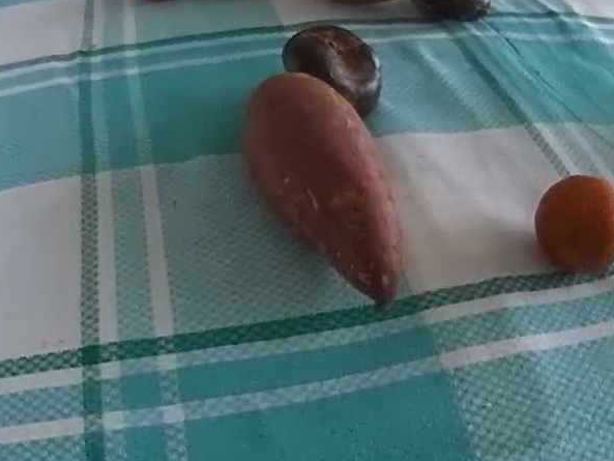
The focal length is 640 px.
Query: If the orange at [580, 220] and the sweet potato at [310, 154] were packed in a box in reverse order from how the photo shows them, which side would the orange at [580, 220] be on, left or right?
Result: Left
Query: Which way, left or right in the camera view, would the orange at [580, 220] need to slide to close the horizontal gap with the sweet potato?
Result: Left
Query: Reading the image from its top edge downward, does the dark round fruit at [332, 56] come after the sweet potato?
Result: No
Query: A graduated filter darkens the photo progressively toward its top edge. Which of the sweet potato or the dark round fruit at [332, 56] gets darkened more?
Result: The dark round fruit
